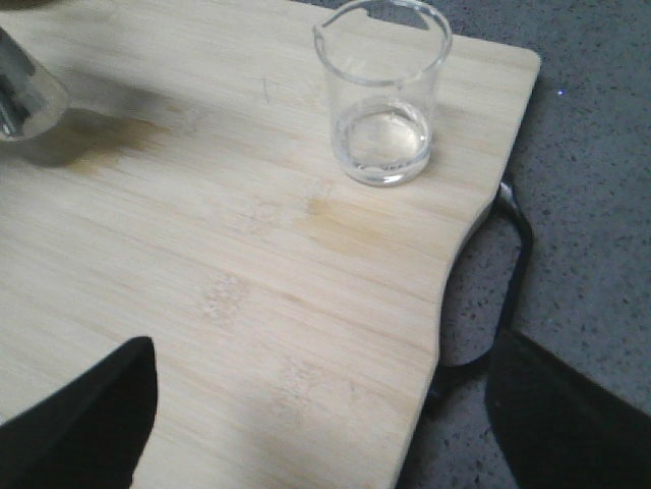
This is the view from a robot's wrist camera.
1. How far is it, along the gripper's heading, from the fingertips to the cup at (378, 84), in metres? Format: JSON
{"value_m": 0.081}
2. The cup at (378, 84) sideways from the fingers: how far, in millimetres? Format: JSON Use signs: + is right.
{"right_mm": 18}
